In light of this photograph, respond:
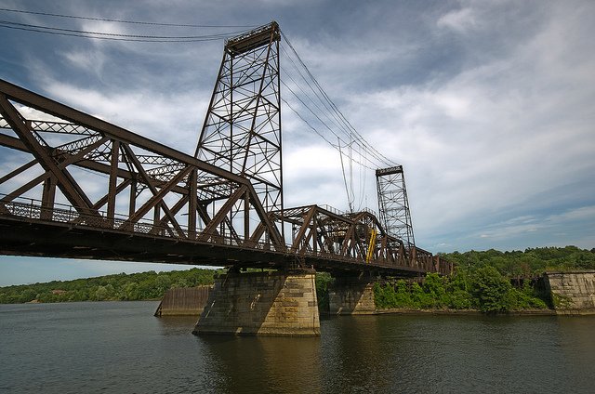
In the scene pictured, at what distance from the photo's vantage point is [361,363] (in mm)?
27000

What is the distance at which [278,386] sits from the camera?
846 inches

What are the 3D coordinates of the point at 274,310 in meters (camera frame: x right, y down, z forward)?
(-2.38, 11.91, 40.09)

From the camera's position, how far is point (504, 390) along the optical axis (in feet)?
65.5

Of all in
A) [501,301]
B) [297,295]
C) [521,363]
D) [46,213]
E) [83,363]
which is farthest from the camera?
[501,301]

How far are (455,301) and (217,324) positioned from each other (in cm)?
4063

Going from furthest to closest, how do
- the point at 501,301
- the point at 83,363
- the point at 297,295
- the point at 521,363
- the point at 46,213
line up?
the point at 501,301 → the point at 297,295 → the point at 83,363 → the point at 521,363 → the point at 46,213

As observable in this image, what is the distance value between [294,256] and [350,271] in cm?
3035

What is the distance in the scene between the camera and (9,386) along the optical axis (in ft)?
80.2

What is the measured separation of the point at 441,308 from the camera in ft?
211

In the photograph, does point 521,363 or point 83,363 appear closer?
point 521,363

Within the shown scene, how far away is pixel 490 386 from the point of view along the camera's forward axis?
20844 millimetres

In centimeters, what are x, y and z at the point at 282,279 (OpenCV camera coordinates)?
(-163, 875, 4078)

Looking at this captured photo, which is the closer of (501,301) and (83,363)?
(83,363)

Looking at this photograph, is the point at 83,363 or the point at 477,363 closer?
the point at 477,363

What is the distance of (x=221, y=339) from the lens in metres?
38.6

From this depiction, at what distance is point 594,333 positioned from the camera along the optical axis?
35.5m

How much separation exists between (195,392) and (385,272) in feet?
207

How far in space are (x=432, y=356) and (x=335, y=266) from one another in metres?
26.1

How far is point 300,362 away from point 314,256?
1802cm

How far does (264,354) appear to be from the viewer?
99.0 ft

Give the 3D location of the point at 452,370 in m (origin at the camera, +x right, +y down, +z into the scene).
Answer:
(9.88, 11.06, 24.47)

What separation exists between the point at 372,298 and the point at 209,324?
35434mm
